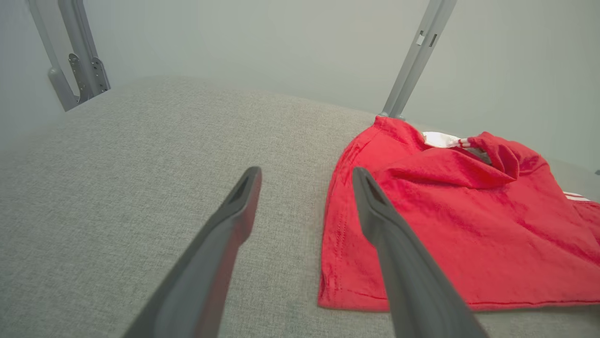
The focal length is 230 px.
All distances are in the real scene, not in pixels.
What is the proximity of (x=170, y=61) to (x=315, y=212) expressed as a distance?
68.2 cm

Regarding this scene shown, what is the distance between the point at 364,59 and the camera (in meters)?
0.66

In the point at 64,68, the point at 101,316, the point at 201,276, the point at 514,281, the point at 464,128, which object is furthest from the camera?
the point at 464,128

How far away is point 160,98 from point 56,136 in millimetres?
131

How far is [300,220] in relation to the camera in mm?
214

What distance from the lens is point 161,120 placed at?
29.1cm

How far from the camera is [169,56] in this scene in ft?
2.12

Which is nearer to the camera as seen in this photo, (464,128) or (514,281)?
(514,281)

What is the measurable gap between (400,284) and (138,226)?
0.657 ft

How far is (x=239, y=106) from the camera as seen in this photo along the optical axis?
1.150ft

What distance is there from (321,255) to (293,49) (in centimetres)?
60.1

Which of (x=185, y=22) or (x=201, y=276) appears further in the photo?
(x=185, y=22)

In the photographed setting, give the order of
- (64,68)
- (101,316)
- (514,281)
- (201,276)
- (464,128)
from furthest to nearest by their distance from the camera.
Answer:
(464,128) → (64,68) → (514,281) → (101,316) → (201,276)

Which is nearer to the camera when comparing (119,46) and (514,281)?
(514,281)

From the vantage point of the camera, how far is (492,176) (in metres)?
0.28

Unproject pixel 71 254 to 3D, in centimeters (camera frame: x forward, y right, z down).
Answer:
(15.8, -16.9, 6.8)

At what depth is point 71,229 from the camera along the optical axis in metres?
0.17

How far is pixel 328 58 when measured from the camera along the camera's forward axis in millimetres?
656

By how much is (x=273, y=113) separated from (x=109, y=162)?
0.21 m

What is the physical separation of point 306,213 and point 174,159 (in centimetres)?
15.3

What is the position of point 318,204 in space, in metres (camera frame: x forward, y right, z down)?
(0.231, 0.018, 0.043)

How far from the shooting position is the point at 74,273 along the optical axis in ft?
0.49

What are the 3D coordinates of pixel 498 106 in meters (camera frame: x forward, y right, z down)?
(0.738, 0.662, -0.187)
